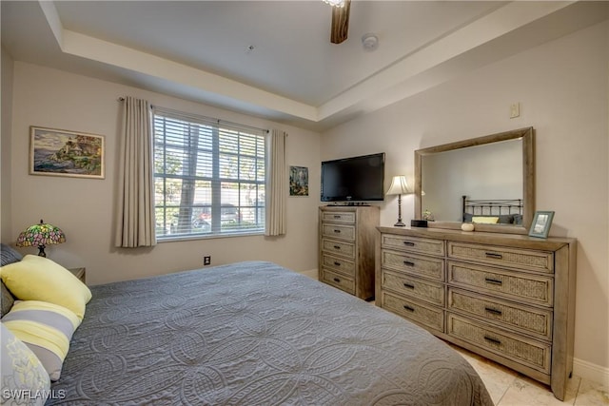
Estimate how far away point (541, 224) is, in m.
1.840
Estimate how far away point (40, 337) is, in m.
0.913
